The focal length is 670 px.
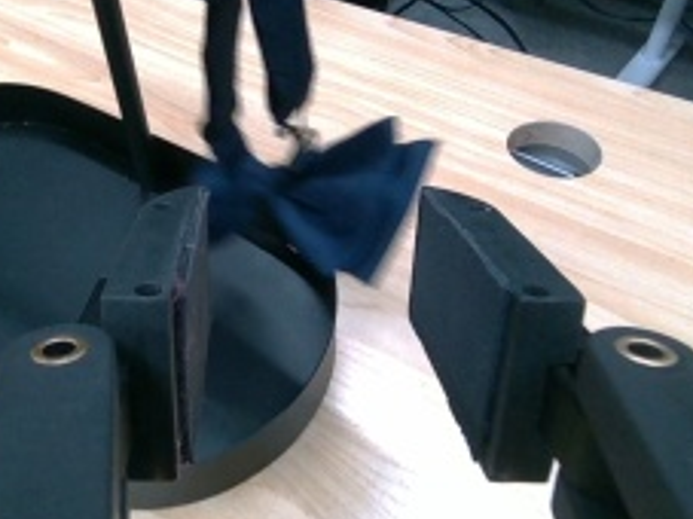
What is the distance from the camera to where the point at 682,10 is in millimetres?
1482

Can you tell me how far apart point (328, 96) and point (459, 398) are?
0.34m

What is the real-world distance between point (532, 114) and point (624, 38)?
144.6cm

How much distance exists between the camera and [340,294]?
0.31m

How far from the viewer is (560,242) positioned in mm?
335

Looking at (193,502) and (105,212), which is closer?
(193,502)

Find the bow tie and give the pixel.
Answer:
(315, 190)

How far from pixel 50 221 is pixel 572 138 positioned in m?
0.30

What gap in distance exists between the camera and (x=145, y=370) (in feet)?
0.24

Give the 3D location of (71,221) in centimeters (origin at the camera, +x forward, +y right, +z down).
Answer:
(33.2, -14.4, -2.0)

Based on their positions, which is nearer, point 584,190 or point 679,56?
point 584,190

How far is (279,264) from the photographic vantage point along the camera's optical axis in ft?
1.04

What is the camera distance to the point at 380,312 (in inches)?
11.93

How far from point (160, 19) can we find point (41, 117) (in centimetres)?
14.2

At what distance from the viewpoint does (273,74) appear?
0.651 feet

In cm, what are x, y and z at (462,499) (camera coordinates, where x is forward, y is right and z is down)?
(25.0, 4.0, 8.5)

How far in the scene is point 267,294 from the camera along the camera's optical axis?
304mm

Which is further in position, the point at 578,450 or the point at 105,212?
the point at 105,212
